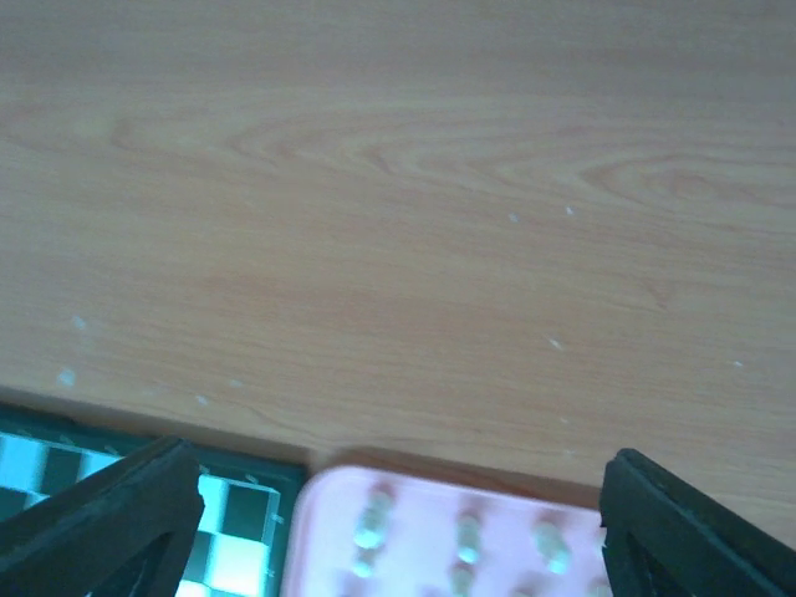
end effector tip to the pink tray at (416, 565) distance ... 239 millimetres
